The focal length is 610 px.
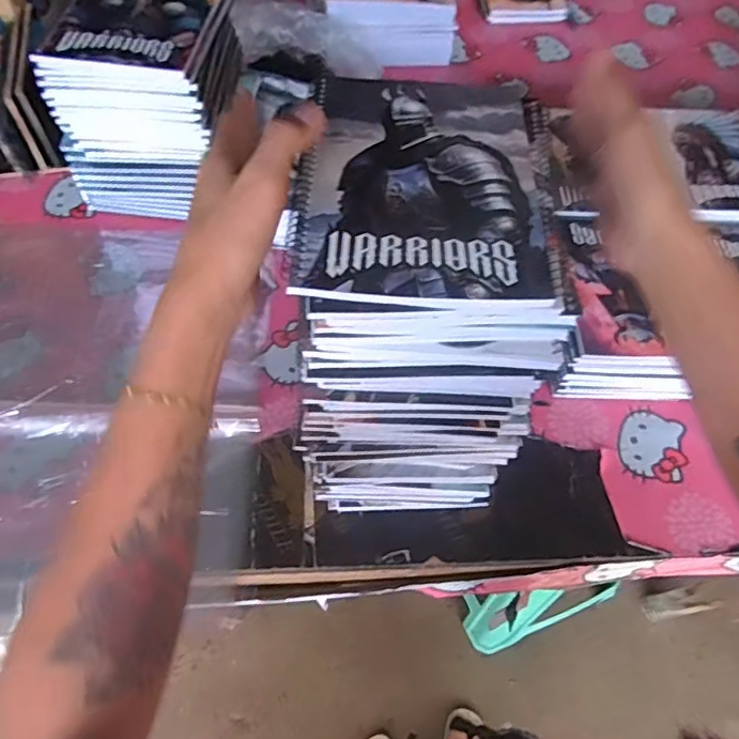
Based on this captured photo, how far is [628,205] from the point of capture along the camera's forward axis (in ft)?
1.173

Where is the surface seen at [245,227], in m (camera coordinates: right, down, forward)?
(-0.063, -0.073, 0.311)

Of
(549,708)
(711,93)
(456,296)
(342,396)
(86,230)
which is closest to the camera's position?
(456,296)

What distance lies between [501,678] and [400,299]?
1291 millimetres

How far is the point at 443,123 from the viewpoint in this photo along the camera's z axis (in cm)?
40.9

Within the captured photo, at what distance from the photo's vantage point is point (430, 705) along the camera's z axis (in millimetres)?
1363

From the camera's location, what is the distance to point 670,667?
142.5 centimetres

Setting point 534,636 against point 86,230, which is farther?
point 534,636

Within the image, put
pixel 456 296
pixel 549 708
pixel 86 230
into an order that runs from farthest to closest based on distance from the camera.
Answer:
pixel 549 708 > pixel 86 230 > pixel 456 296

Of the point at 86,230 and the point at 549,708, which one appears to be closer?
the point at 86,230

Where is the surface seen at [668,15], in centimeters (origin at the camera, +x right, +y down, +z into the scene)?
(57.9, -68.5, 113.4)

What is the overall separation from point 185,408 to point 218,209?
0.104 metres

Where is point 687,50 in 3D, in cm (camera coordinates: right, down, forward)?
(57.4, -57.6, 105.9)

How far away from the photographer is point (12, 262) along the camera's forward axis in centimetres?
76.8

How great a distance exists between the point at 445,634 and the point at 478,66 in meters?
1.196

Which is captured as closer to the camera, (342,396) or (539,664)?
(342,396)

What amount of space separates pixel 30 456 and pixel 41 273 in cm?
25.5

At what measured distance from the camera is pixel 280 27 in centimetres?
95.2

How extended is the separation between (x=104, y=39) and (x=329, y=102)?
0.342m

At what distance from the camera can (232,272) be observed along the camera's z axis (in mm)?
313

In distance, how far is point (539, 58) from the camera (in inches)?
41.29

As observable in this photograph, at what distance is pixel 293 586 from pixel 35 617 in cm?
31.9

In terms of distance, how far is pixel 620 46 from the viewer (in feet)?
3.505
